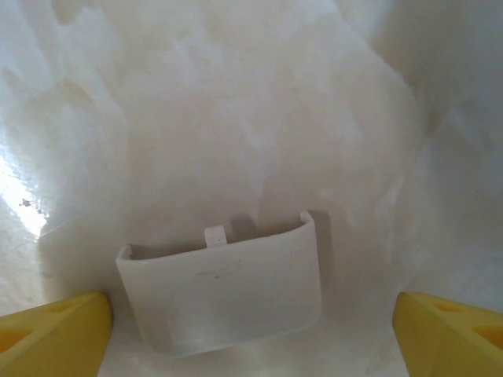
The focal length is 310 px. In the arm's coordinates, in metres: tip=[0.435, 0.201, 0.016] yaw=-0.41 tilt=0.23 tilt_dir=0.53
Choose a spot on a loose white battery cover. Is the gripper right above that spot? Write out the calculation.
Loose white battery cover: at (224, 283)
Spot straight below the gripper: (253, 308)
Error right in the picture ~ -0.009 m
Error up in the picture ~ 0.013 m
Picture right, in the arm's axes = (cos(yaw), sin(yaw)) = (cos(-0.41), sin(-0.41)) = (0.917, -0.399)
Picture up, in the arm's axes = (-sin(yaw), cos(yaw)) = (0.399, 0.917)
Move = error right * picture right + error up * picture up = -0.009 * (0.917, -0.399) + 0.013 * (0.399, 0.917) = (-0.003, 0.016) m
Target = tip + move = (0.435, 0.201) + (-0.003, 0.016) = (0.432, 0.217) m
Distance to move = sqrt((-0.003)**2 + 0.016**2) = 0.016 m
Lined up (within 0.02 m)? 0.016 < 0.02, so yes
